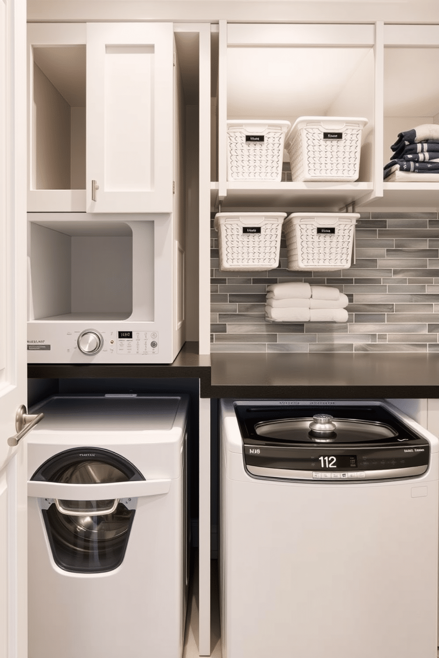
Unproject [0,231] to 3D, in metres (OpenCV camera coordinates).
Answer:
(-0.45, -0.20, 1.00)

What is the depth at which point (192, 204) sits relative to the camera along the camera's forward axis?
91.4 inches

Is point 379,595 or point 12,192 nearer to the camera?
point 12,192

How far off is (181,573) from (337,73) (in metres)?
1.91

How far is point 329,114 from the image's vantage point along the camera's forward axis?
2.23 m

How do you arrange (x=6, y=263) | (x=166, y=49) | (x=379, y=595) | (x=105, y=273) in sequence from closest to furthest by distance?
(x=6, y=263), (x=379, y=595), (x=166, y=49), (x=105, y=273)

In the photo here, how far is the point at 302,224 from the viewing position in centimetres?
189

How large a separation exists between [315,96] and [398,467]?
5.16 ft

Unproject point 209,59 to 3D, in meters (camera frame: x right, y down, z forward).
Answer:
(-0.03, -0.96, 1.74)

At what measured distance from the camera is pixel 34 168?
1696 mm

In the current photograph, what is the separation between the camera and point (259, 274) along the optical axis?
2283mm

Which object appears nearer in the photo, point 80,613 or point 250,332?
point 80,613

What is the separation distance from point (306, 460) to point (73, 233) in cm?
133

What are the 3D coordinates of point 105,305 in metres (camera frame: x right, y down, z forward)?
(-0.51, -0.10, 2.20)

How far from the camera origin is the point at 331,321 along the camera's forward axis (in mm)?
2166

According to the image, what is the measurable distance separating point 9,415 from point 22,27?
0.86m

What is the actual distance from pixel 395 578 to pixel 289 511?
346 mm

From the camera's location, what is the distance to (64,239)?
6.84ft

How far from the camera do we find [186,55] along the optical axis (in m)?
1.88

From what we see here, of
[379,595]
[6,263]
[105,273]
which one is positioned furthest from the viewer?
[105,273]

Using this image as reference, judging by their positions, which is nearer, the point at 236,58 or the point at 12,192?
the point at 12,192

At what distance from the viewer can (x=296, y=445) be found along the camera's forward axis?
1341mm

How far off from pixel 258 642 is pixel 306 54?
6.35ft
